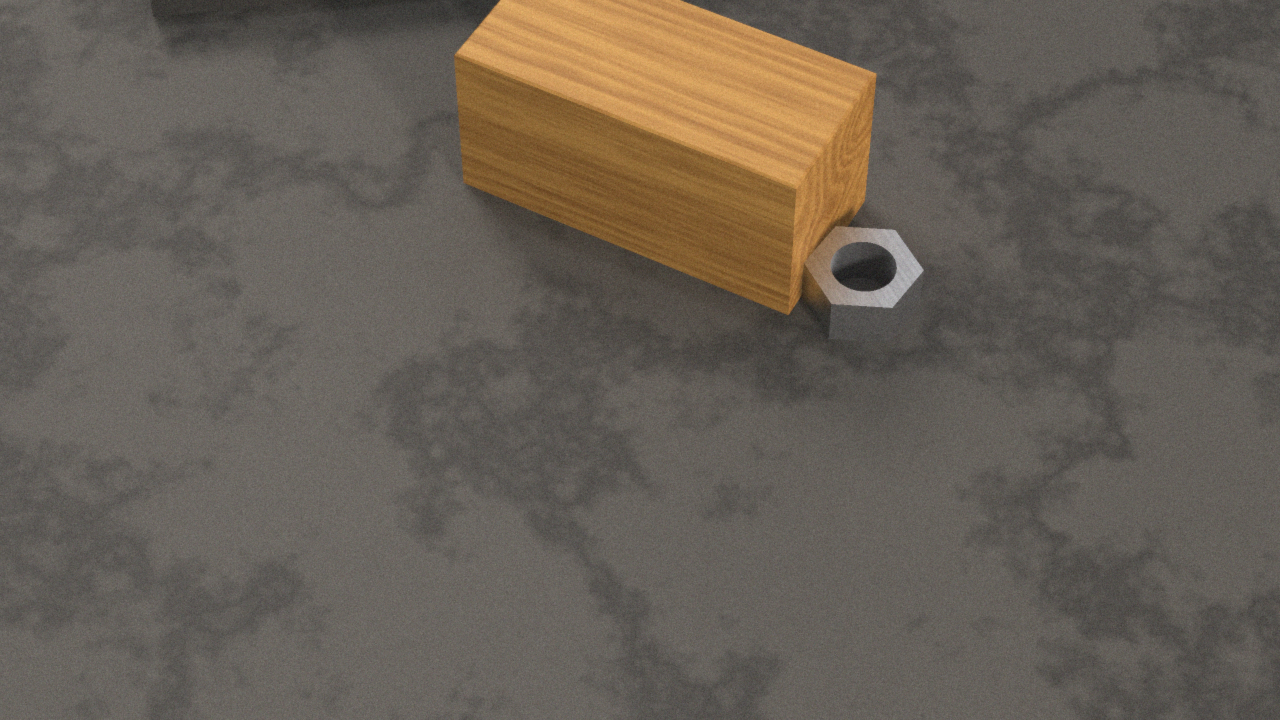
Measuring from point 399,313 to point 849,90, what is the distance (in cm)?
12.5

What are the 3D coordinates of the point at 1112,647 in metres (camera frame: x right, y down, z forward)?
(0.107, 0.065, 0.615)

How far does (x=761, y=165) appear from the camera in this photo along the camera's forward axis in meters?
0.645

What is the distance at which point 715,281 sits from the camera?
682 millimetres

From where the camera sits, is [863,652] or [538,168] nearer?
[863,652]

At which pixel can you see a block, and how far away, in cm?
(668,134), 65.2 cm

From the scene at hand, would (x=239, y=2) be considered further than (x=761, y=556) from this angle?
Yes

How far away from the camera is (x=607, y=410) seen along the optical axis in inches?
25.93

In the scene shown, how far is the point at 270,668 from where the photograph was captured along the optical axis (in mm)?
612

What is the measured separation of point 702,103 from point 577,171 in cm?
4.0

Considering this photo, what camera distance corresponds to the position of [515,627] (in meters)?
0.619

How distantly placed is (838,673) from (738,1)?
220 millimetres

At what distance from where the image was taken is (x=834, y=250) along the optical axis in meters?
0.673

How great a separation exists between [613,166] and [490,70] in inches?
1.51

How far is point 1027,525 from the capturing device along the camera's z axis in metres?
0.637

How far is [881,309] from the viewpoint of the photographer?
2.172ft

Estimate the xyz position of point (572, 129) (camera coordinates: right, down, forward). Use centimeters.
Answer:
(-1.7, -5.7, 66.7)
